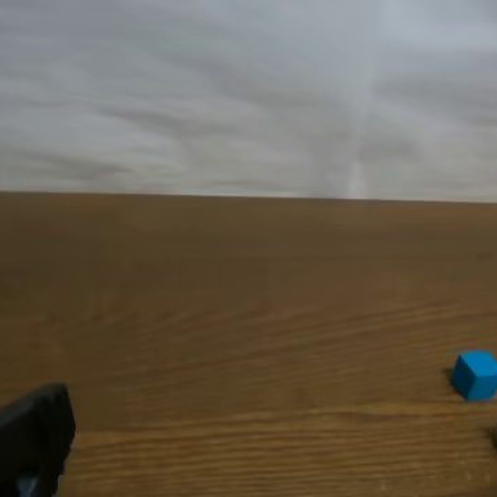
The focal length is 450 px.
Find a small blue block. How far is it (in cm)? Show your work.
Position in the image: (476, 378)
Edges: (458, 357), (494, 393)
Size in the image = √((494 − 458)² + (393 − 357)²) = 51 px
Real size ≈ 3.9 cm
Depth = focal length × real size ÷ size in the image = 450 × 3.9 ÷ 51 = 34.4 cm
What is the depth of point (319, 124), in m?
0.622
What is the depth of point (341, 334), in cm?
40.5
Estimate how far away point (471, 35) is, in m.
0.594
